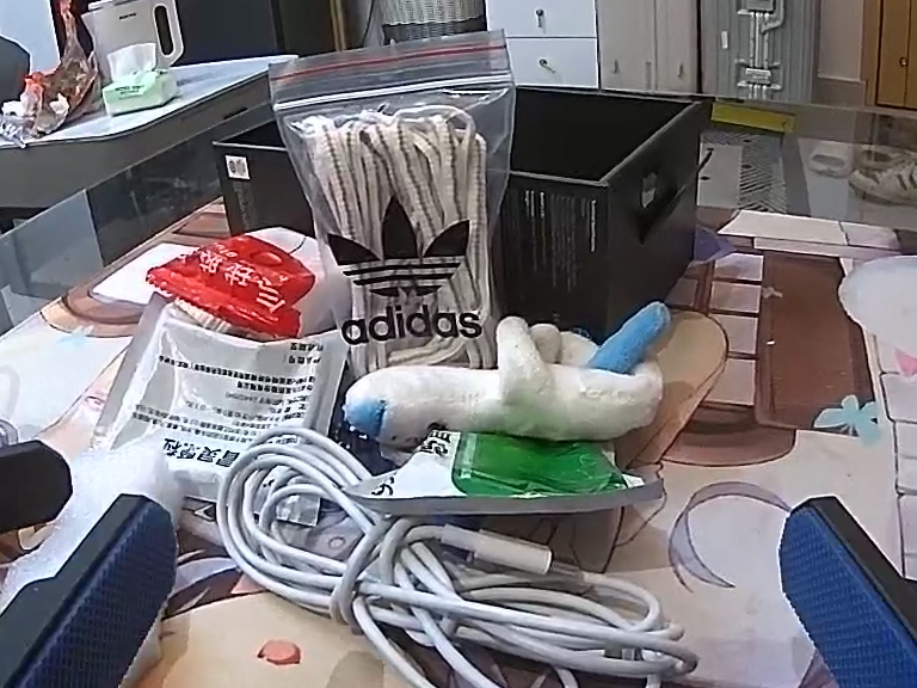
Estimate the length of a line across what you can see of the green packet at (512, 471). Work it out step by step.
Real span ~ 5.6 cm
Edges: (389, 473), (622, 471)
Span in the image = sqrt((622 - 389)**2 + (473 - 471)**2) = 233 px
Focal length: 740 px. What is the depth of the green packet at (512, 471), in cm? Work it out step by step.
Depth = focal length * real span / span in the image = 740 * 5.6 / 233 = 17.8 cm
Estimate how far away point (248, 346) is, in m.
0.228
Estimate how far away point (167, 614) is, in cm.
17.0
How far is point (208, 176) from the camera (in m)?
0.531
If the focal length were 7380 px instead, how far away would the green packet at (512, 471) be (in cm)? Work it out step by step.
Depth = focal length * real span / span in the image = 7380 * 5.6 / 233 = 177.4 cm
